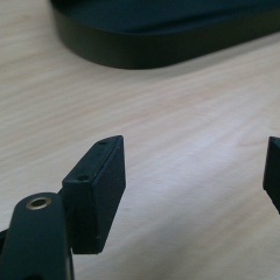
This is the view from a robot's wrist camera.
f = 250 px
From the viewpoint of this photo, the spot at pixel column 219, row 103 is 7.3 inches away.
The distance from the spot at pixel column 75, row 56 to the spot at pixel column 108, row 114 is 2.9 inches.
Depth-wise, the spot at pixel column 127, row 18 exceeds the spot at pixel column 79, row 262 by 5.3 inches.
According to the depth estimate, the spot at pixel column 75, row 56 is 8.6 inches from the camera.
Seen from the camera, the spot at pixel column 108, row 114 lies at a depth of 7.0 inches.
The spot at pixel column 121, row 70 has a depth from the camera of 8.2 inches.
